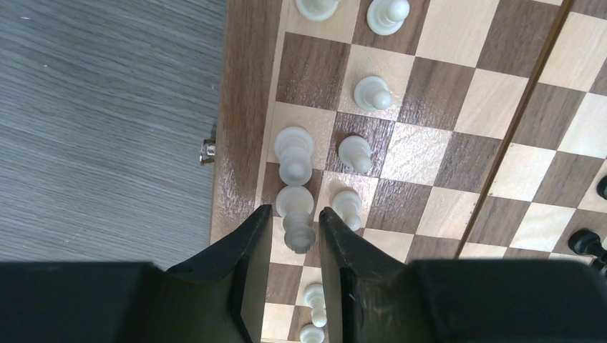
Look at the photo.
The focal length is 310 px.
From where the picture was taken, point (442,238) is about 179 millimetres away.
Measured from the camera, point (84,233) is 195 millimetres away.
From the lens, point (386,216) is about 171 millimetres away.
